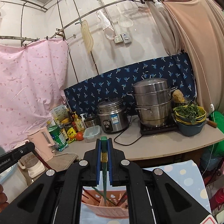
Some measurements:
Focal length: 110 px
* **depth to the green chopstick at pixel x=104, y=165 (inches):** 4.5
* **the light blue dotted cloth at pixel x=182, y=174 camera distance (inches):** 14.2
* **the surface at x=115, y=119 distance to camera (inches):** 33.6
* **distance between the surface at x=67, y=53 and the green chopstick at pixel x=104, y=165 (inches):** 55.0
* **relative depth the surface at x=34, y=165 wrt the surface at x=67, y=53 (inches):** -24.3
